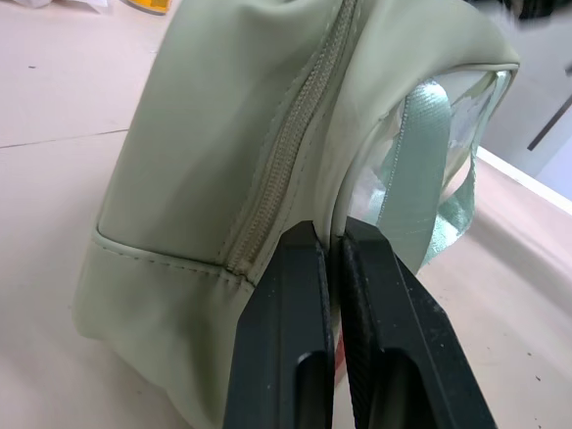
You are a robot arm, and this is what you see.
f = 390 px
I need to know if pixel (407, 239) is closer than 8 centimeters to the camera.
no

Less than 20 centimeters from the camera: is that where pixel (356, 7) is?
yes

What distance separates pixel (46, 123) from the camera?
24.9 centimeters

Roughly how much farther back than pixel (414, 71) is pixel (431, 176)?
3.1 centimeters

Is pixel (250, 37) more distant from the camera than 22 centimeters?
no

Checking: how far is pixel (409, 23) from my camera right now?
9.7 centimeters

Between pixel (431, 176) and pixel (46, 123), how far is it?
24.1 centimeters

